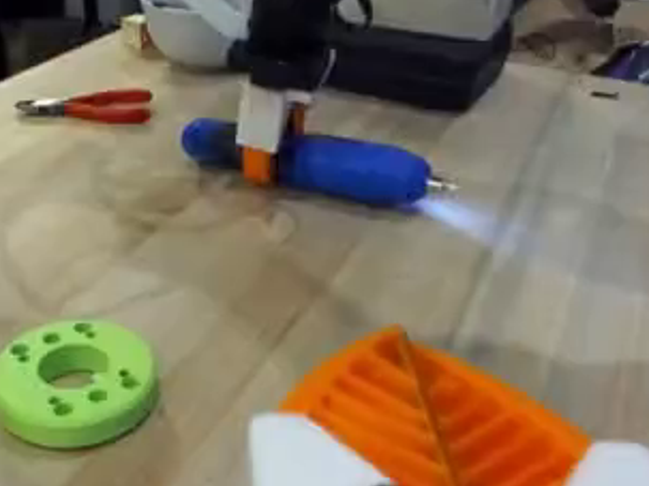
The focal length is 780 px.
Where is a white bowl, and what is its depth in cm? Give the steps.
Location: (187, 39)
Edge pixels: (140, 2), (222, 67)
Size in the image = √((222 − 140)² + (67 − 2)²) = 105 px
Actual size ≈ 11.1 cm
Distance = focal length × actual size ÷ size in the image = 780 × 11.1 ÷ 105 = 82.5 cm
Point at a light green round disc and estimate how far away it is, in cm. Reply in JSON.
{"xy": [86, 350], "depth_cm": 43.5}
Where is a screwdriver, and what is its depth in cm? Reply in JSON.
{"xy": [373, 174], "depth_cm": 59.0}
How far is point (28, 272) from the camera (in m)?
0.534
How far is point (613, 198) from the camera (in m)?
0.631
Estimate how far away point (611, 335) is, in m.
0.483
